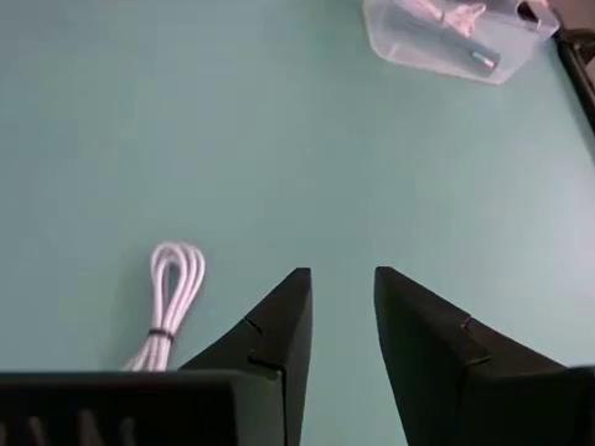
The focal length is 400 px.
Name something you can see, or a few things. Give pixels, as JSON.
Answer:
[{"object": "clear plastic bin", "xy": [460, 29]}]

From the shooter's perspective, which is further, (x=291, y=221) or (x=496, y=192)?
(x=496, y=192)

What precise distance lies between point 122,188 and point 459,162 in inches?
11.64

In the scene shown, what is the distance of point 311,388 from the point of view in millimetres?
238

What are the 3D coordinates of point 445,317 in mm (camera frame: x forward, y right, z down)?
(75, 28, 18)

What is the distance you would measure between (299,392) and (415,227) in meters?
0.267

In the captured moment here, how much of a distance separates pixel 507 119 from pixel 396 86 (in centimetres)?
13.6

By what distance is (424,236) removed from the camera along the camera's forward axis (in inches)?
12.65

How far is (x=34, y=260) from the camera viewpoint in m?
0.240

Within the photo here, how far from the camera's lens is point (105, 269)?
0.247 metres

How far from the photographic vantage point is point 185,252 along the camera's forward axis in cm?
25.0

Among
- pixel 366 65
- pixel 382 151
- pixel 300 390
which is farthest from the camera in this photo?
pixel 366 65

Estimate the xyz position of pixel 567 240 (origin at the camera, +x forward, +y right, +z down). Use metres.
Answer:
(0.358, 0.249, 0.017)

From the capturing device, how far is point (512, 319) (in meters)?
0.298

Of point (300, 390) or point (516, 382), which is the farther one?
point (300, 390)

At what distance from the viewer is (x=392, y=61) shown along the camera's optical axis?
445 millimetres

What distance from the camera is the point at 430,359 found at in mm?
71

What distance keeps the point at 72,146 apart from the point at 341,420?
255 mm
